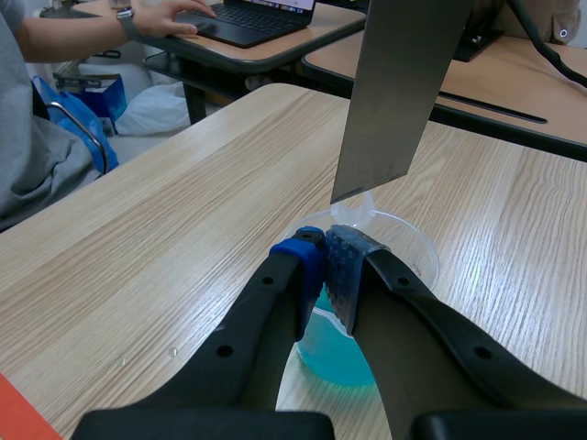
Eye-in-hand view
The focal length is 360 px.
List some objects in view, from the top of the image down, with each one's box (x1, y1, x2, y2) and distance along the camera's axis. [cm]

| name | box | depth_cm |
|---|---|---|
| black laptop | [176, 0, 316, 48] | 84.3 |
| metal blade | [331, 0, 472, 203] | 11.2 |
| wristwatch | [116, 6, 139, 40] | 77.4 |
| blue bag | [33, 76, 118, 172] | 159.6 |
| white plastic bag | [116, 82, 190, 136] | 188.0 |
| clear plastic cup | [284, 192, 439, 386] | 20.6 |

